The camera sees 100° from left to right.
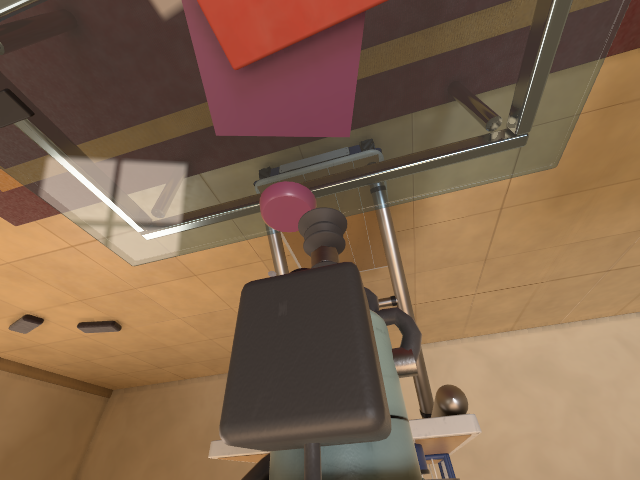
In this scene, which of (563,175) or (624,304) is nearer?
(563,175)

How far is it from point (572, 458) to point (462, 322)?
1.135 meters

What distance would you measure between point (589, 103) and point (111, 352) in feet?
12.087

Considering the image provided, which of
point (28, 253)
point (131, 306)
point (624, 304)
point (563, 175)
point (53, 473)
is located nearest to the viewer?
point (563, 175)

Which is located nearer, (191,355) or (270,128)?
(270,128)

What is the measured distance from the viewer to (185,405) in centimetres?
300.7

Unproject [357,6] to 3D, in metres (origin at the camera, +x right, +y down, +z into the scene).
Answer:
(0.055, -0.340, 0.390)

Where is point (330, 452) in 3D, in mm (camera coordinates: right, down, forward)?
(2, 48, 60)

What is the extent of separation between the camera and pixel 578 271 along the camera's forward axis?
1889mm

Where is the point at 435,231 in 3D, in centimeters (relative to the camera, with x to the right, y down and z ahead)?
(64.8, -4.8, 150.4)

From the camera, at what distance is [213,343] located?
2.479 meters

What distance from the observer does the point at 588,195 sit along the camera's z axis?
136.3cm

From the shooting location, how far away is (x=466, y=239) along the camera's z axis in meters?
1.569

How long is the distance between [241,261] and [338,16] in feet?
4.568

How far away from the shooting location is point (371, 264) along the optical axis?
4.806 feet

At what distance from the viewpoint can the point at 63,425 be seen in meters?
2.819

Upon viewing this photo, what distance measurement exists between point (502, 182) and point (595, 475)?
2.315 meters

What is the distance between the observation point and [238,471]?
8.129 feet

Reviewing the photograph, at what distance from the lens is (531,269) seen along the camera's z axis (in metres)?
1.839

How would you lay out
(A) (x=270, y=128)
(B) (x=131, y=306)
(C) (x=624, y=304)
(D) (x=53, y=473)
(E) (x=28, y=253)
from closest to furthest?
1. (A) (x=270, y=128)
2. (E) (x=28, y=253)
3. (B) (x=131, y=306)
4. (C) (x=624, y=304)
5. (D) (x=53, y=473)

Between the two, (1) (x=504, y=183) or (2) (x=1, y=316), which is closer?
(1) (x=504, y=183)

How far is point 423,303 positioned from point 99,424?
3.911 meters

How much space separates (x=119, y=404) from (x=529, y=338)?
457.8 cm
